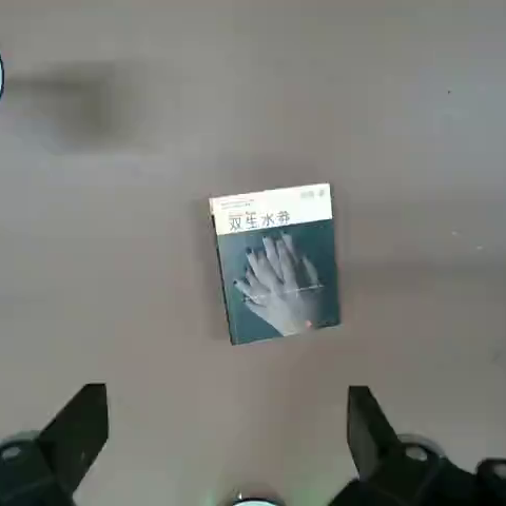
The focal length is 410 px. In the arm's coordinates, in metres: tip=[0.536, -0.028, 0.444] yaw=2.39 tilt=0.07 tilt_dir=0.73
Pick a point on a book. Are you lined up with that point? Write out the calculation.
Book: pixel (276, 255)
Spot straight below the gripper: (252, 238)
Gap right in the image ≈ 0.034 m
Gap up in the image ≈ -0.024 m
Image right, in the arm's axes = (cos(yaw), sin(yaw)) = (cos(2.39), sin(2.39)) = (-0.731, 0.683)
Image up, in the arm's axes = (-sin(yaw), cos(yaw)) = (-0.683, -0.731)
Move = gap right · image right + gap up · image up = 0.034 · (-0.731, 0.683) + (-0.024) · (-0.683, -0.731) = (-0.008, 0.041) m
New position = tip + move = (0.536, -0.028) + (-0.008, 0.041) = (0.528, 0.013) m
Distance to move = √((-0.008)² + 0.041²) = 0.042 m
Lined up (within 0.02 m)? 0.042 ≥ 0.02, so no
